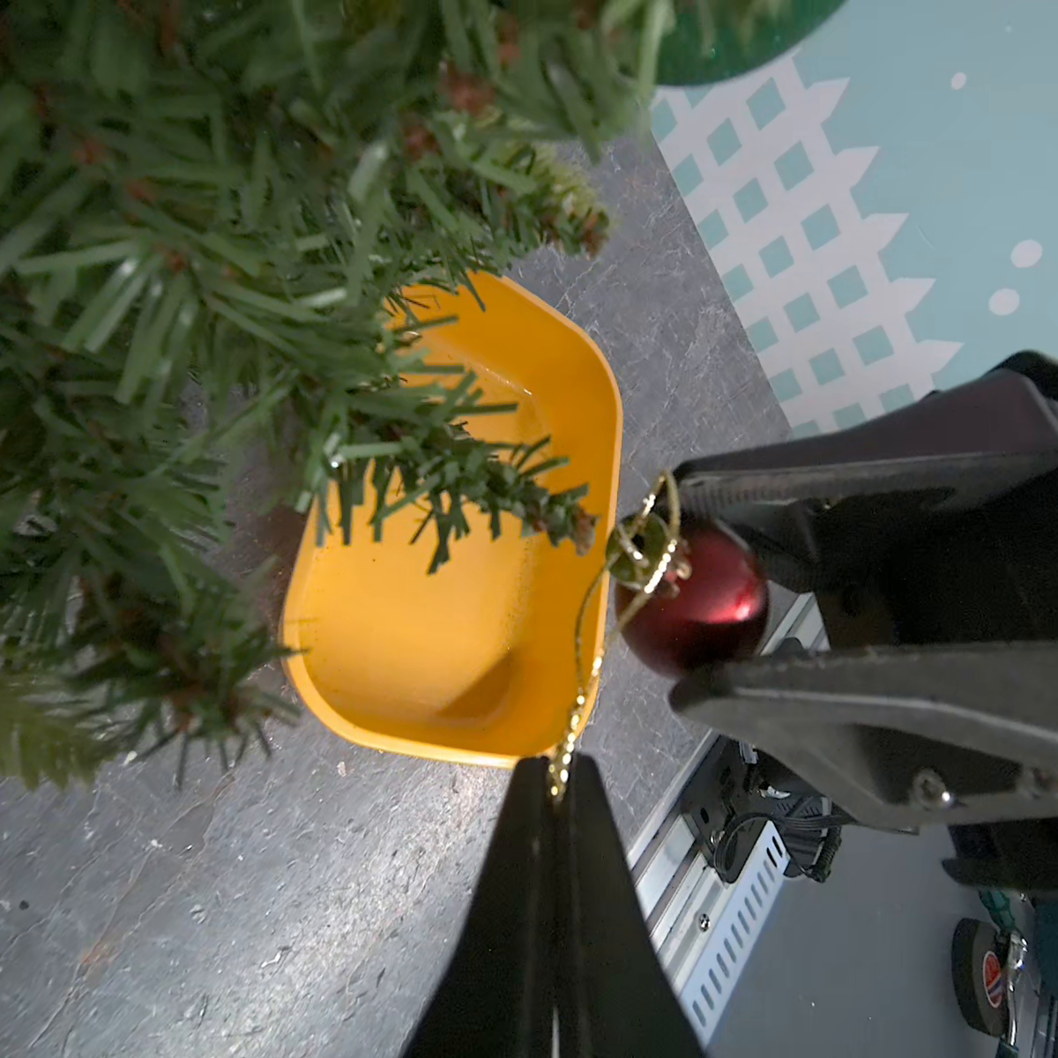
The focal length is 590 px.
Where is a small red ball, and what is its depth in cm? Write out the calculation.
Location: (701, 622)
Endpoints: (669, 676), (743, 544)
Size in pixels = √((743 - 669)² + (676 - 544)²) = 151 px
Physical size ≈ 2.5 cm
Depth = focal length × physical size / size in pixels = 590 × 2.5 / 151 = 9.8 cm
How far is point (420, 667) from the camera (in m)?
0.328
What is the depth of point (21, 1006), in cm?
21.1
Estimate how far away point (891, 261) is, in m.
0.555
